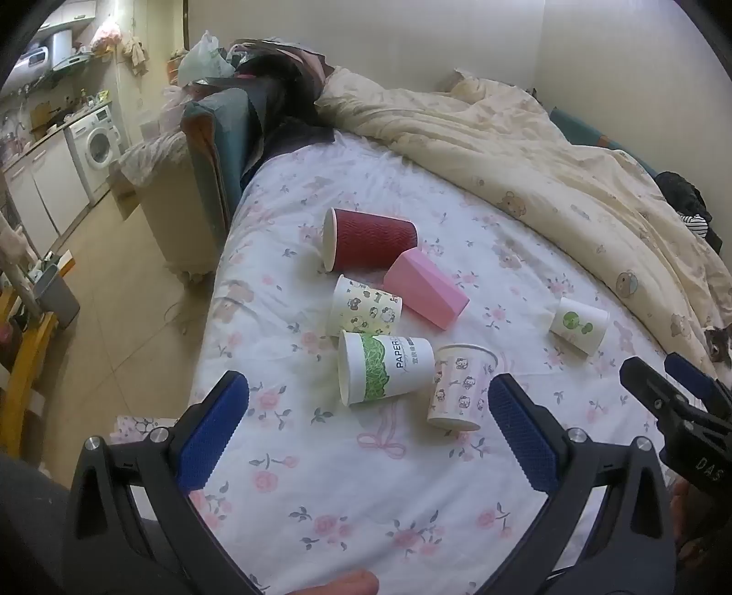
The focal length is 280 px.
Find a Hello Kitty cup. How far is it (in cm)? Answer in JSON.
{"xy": [460, 387], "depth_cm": 22.8}
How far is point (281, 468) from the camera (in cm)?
20.3
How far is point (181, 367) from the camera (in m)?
0.736
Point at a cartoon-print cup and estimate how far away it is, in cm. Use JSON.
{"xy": [366, 308], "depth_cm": 27.9}
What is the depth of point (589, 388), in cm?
27.7
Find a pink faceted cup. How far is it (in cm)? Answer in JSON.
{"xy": [426, 293], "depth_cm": 31.6}
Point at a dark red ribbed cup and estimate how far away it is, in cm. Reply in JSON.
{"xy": [369, 245], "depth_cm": 34.6}
